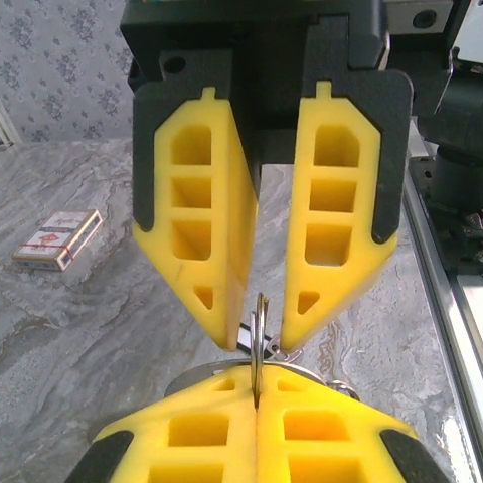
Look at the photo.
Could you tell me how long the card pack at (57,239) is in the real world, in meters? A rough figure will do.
I'd say 0.09 meters.

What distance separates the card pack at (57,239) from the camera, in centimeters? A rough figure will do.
It's about 43 centimeters away.

